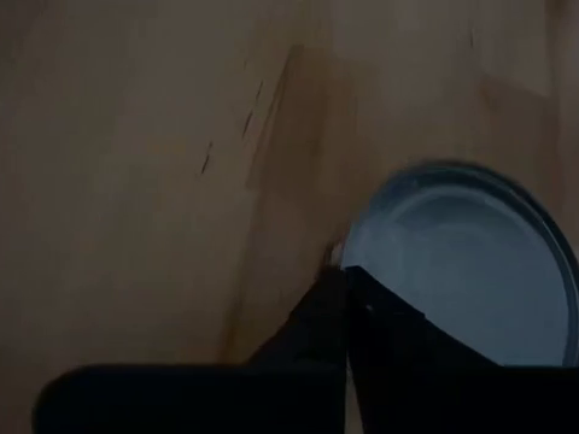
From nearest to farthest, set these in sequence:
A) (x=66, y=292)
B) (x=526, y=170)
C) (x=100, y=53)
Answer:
(x=66, y=292), (x=100, y=53), (x=526, y=170)

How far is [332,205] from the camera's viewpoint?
143mm

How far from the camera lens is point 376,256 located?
13.0 cm

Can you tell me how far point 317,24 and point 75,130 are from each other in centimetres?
10.4

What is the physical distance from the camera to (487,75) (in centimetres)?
17.8

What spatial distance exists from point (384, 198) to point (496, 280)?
0.053 meters

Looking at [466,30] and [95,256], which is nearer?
[95,256]

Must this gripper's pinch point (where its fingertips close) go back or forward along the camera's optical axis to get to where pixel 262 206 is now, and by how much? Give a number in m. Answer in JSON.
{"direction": "forward", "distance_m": 0.029}

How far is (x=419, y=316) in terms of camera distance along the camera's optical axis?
0.074 m

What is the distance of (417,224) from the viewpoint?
135 mm

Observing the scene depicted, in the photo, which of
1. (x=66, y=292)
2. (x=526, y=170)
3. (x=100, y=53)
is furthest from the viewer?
(x=526, y=170)

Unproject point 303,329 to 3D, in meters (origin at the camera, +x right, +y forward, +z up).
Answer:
(0.003, 0.069, -0.020)

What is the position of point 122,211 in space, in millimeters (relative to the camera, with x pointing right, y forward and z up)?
(-53, 128, 2)

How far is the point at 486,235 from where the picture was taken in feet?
0.460

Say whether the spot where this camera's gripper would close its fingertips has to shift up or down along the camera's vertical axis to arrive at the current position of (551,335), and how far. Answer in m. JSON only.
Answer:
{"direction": "down", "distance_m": 0.024}

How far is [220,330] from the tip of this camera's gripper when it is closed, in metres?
0.044

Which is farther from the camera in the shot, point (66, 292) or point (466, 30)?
point (466, 30)

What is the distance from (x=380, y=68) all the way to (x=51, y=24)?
0.411 feet

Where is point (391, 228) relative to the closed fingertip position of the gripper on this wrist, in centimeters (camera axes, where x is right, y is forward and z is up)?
(1.8, 2.4, 1.6)

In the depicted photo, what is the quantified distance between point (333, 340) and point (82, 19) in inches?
5.79

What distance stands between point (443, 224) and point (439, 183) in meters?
0.015

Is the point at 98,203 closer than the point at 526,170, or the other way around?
the point at 98,203

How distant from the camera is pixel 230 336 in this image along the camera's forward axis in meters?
0.123

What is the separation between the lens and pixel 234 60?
0.153 meters

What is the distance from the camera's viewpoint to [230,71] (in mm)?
151

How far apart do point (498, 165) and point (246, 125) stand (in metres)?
0.108

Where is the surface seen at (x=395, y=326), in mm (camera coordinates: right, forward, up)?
(19, 70, -20)
